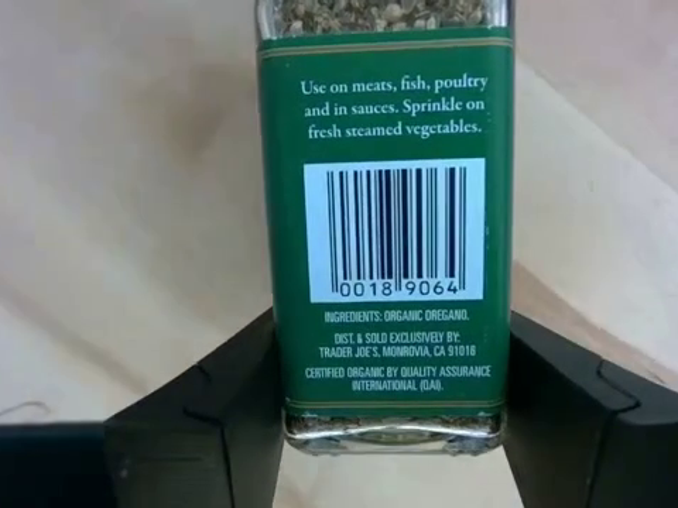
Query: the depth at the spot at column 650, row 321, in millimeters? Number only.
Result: 138
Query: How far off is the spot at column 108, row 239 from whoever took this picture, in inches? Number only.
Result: 6.1
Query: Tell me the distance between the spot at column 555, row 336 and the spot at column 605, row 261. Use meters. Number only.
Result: 0.066
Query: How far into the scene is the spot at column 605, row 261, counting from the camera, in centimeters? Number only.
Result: 13.6
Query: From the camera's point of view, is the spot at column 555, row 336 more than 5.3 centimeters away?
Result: yes
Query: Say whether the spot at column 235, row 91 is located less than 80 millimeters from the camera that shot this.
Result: no
